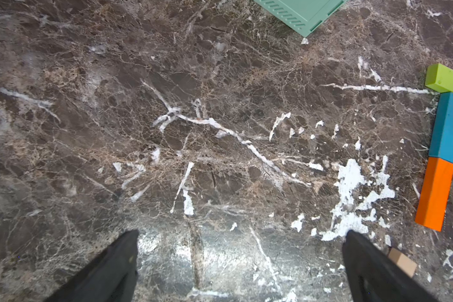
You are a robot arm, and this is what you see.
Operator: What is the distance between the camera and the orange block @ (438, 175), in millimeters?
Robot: 291
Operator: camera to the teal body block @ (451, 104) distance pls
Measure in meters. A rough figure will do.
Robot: 0.30
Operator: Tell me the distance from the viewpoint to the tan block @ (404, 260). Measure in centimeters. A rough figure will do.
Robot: 28
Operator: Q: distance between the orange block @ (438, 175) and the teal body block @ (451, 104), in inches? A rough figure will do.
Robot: 4
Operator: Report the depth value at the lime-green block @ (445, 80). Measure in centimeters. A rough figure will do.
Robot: 30
